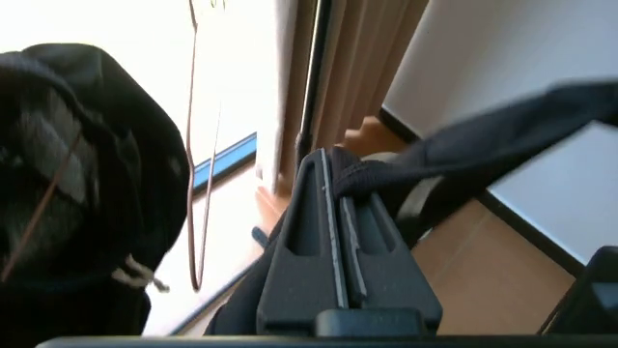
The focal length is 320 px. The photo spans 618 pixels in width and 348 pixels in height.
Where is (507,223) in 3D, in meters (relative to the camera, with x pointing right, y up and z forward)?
(0.993, -0.244, 1.531)

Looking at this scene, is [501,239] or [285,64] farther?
[501,239]

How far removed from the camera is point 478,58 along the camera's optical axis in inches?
49.59

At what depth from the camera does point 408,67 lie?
1524 millimetres

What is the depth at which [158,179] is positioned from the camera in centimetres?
53.7

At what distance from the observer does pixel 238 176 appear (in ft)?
4.988

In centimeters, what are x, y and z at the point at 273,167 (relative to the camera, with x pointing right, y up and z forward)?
(-12.6, 2.5, 131.6)

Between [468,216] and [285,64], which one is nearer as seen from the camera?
[285,64]

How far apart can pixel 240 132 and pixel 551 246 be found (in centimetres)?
153.2

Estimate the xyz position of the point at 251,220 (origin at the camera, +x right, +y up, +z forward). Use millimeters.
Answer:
(-234, -209, 1414)

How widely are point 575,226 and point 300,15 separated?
1.386 metres

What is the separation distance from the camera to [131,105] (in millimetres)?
466

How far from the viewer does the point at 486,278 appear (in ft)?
4.520

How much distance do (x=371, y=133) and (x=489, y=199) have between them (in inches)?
26.80

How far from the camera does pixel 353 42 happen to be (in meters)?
1.028

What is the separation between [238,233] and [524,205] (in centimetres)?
129.0

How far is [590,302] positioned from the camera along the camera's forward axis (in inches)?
17.86

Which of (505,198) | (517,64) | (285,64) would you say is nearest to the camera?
(285,64)

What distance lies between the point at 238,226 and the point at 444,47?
3.848 feet

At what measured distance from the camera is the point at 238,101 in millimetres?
1379

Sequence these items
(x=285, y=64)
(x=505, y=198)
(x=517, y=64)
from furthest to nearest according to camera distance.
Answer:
(x=505, y=198) → (x=517, y=64) → (x=285, y=64)

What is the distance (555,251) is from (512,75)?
0.837 meters

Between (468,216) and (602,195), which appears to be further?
(468,216)
